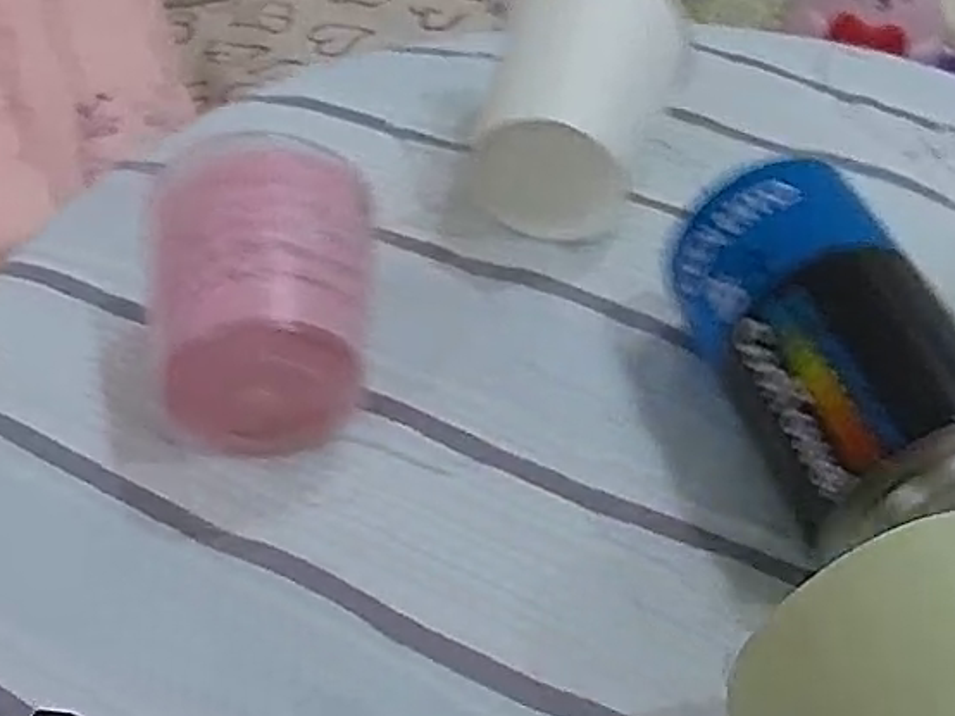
Is the pink cup near 259,225 narrow enough for a parallel gripper with a 8 cm stroke?
Yes.

Direction in the image for moving the pink cup near 259,225 to the white paper cup near 593,45? Answer up or down.
up

To get to the white paper cup near 593,45, must the pink cup near 259,225 move right or left in the picture?
right

